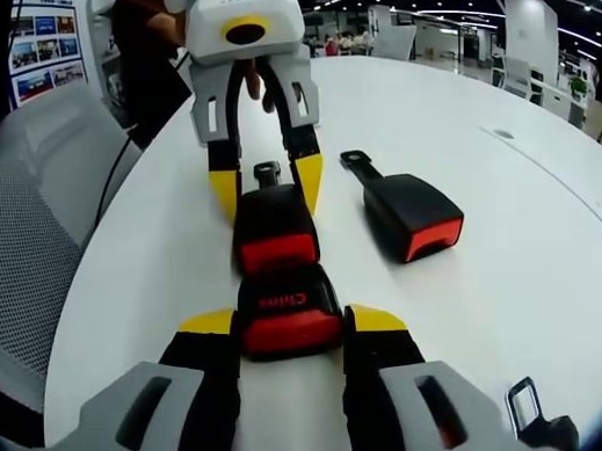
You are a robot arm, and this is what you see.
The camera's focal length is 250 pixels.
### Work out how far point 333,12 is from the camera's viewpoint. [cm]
400.5

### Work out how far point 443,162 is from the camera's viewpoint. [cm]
24.2

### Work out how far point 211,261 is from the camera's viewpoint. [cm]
16.7

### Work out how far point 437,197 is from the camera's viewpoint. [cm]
15.1

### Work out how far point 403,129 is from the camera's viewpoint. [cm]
32.3

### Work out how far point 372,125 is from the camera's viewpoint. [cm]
33.7

